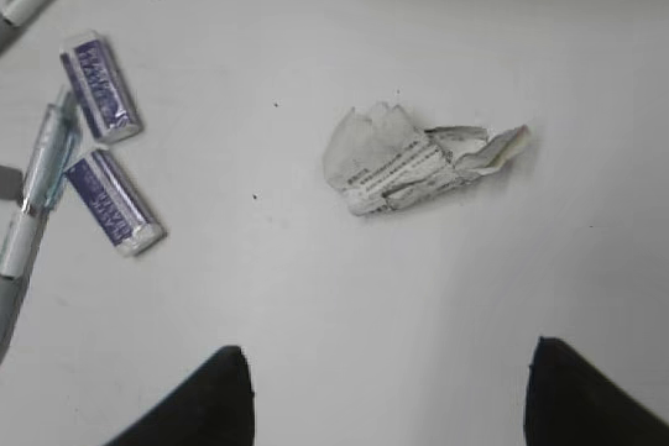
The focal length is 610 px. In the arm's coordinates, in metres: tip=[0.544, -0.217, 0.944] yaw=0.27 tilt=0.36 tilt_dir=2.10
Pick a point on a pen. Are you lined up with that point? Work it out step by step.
Pen: at (42, 188)
Where the gripper would land: (419, 291)
Offset right in the image ≈ -0.180 m
Offset up in the image ≈ 0.049 m
Image right, in the arm's axes = (cos(yaw), sin(yaw)) = (cos(0.27), sin(0.27)) = (0.964, 0.267)
Image up, in the arm's axes = (-sin(yaw), cos(yaw)) = (-0.267, 0.964)
Move = offset right × image right + offset up × image up = -0.180 × (0.964, 0.267) + 0.049 × (-0.267, 0.964) = (-0.187, -0.001) m
Target = tip + move = (0.544, -0.217) + (-0.187, -0.001) = (0.357, -0.218) m
Distance to move = √((-0.187)² + (-0.001)²) = 0.187 m
Lined up (within 0.02 m)? 0.187 ≥ 0.02, so no
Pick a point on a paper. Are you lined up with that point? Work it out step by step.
Paper: at (386, 163)
Where the gripper would land: (419, 291)
Offset right in the image ≈ -0.015 m
Offset up in the image ≈ 0.059 m
Image right, in the arm's axes = (cos(yaw), sin(yaw)) = (cos(0.27), sin(0.27)) = (0.964, 0.267)
Image up, in the arm's axes = (-sin(yaw), cos(yaw)) = (-0.267, 0.964)
Move = offset right × image right + offset up × image up = -0.015 × (0.964, 0.267) + 0.059 × (-0.267, 0.964) = (-0.030, 0.053) m
Target = tip + move = (0.544, -0.217) + (-0.030, 0.053) = (0.514, -0.164) m
Distance to move = √((-0.030)² + 0.053²) = 0.061 m
Lined up (within 0.02 m)? 0.061 ≥ 0.02, so no
